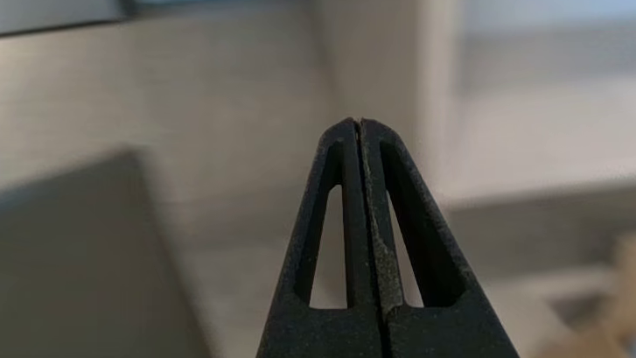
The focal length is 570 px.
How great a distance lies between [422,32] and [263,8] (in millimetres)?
1856

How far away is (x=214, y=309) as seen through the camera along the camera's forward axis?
3.657ft

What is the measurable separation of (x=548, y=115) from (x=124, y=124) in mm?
1306

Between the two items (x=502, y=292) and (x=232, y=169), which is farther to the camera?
(x=232, y=169)

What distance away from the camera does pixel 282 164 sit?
146.0 centimetres

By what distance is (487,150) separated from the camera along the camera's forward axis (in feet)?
2.12

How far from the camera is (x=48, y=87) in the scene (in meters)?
1.88

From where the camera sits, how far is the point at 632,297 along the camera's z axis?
0.75m

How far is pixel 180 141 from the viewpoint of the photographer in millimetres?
1576

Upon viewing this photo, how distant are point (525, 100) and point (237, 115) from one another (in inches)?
41.82

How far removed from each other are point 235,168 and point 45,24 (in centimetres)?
132.8

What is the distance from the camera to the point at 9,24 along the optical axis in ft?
7.32

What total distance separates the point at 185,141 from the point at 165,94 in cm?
29.4

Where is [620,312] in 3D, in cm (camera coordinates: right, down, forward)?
(40.7, 18.0, 76.5)

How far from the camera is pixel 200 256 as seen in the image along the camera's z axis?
1.23 m

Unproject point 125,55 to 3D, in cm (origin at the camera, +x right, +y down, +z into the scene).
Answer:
(-69.8, -44.8, 202.0)

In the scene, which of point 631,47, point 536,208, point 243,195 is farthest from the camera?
point 243,195

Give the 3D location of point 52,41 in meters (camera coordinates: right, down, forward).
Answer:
(-1.041, -0.538, 2.171)

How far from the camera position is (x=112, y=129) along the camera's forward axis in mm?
1648

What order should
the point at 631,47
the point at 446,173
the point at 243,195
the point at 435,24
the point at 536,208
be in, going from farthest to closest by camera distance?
the point at 243,195
the point at 536,208
the point at 631,47
the point at 446,173
the point at 435,24

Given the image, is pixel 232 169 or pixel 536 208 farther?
pixel 232 169

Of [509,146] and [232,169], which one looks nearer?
[509,146]

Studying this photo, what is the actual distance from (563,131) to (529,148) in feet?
0.18
